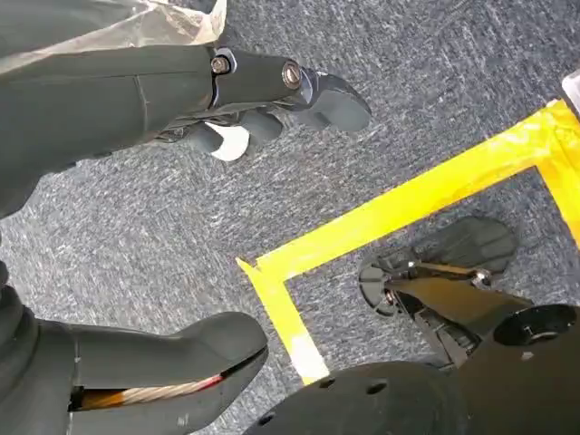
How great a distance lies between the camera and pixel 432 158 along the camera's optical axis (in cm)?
62.0

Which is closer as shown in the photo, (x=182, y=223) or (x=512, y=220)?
(x=512, y=220)

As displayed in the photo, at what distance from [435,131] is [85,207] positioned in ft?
2.560

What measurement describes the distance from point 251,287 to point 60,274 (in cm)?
56.0

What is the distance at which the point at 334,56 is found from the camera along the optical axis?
0.643 metres

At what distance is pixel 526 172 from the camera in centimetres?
57.7

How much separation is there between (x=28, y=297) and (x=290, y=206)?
33.14 inches

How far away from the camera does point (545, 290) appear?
597 mm

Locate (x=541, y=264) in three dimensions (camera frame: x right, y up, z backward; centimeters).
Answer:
(37.3, -7.0, -59.3)

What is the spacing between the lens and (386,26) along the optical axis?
2.000 feet

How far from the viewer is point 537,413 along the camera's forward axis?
167 mm

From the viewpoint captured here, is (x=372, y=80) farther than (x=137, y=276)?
No

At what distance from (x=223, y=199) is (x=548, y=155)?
539 mm

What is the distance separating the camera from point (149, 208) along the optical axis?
83.9 centimetres

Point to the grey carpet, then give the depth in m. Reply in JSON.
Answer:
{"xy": [178, 227], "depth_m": 0.820}

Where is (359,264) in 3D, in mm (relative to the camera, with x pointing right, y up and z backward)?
(121, -83, -693)

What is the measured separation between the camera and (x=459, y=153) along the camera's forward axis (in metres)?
0.606
